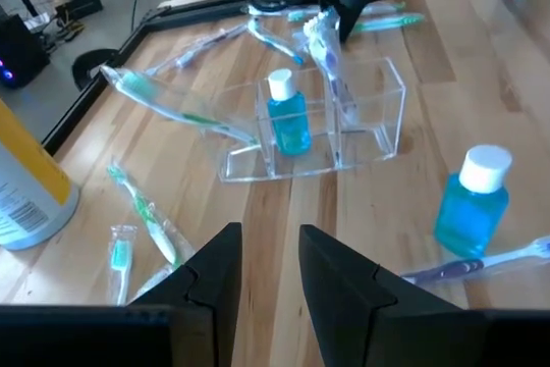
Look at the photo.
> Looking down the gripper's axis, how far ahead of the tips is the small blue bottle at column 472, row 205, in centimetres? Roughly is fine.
10
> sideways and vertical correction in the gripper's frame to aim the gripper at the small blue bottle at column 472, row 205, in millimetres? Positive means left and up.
[-143, -30]
